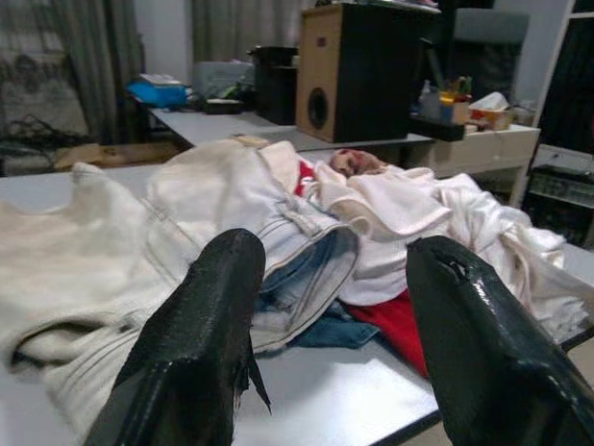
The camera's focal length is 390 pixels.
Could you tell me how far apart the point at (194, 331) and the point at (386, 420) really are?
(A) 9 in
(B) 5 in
A
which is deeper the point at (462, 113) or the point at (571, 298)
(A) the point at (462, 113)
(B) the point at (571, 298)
A
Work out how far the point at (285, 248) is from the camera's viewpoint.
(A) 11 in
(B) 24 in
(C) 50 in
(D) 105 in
A
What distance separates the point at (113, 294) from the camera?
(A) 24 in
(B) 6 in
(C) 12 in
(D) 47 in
C
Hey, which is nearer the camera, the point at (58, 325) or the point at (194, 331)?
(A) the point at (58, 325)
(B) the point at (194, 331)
B
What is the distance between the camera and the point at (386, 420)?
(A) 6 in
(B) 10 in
B
